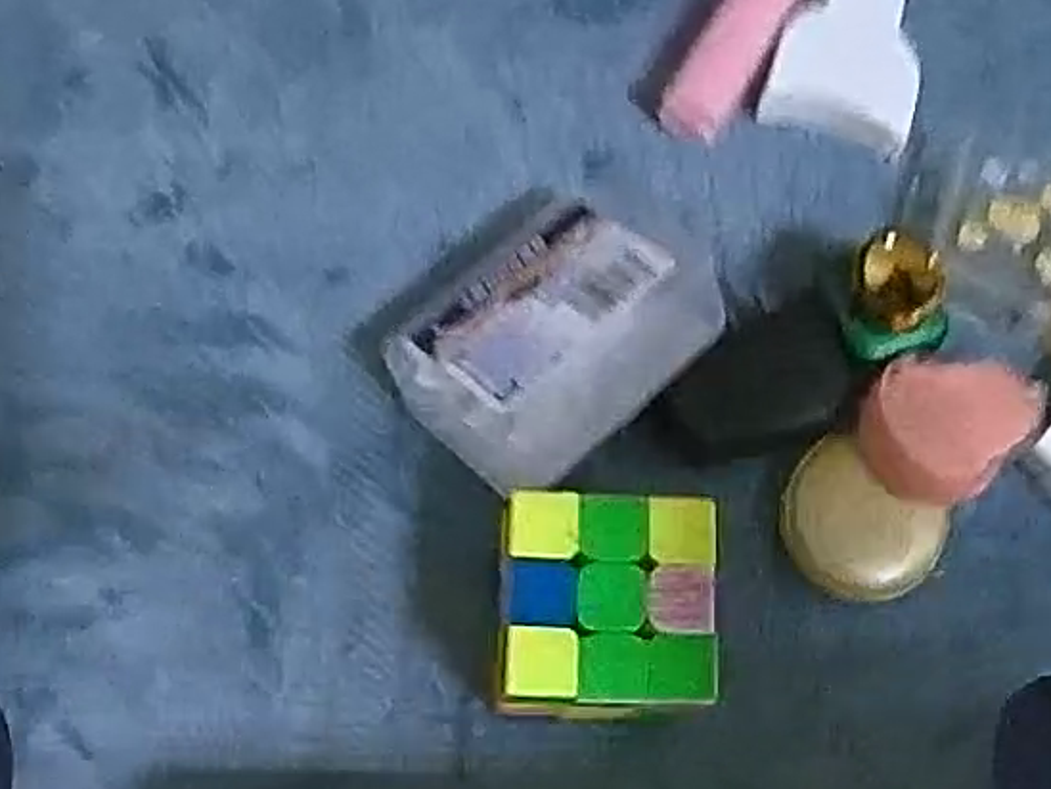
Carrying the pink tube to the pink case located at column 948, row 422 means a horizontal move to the right in the frame.
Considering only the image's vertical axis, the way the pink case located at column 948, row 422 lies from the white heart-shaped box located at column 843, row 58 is down.
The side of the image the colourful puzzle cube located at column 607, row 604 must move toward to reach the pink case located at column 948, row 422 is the right.
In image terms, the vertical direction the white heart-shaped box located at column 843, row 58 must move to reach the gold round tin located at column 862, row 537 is down.
